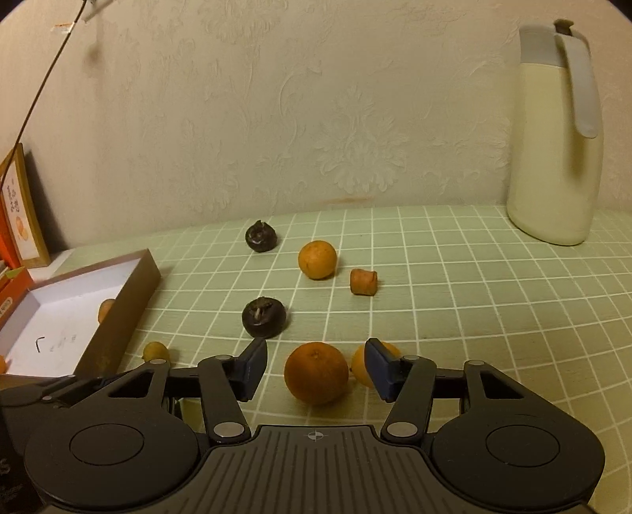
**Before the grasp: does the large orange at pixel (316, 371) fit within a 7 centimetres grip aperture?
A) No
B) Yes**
B)

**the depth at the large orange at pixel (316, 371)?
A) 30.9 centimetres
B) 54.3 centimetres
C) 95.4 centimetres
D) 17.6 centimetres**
D)

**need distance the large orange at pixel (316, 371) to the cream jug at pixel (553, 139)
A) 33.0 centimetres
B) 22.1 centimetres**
A)

